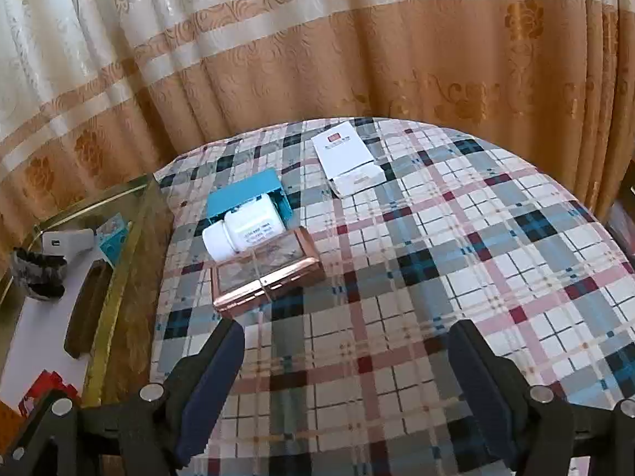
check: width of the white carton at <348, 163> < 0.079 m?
Yes
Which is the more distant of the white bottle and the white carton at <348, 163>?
The white carton
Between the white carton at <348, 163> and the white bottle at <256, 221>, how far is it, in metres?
0.087 m
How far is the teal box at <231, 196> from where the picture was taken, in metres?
0.259 m
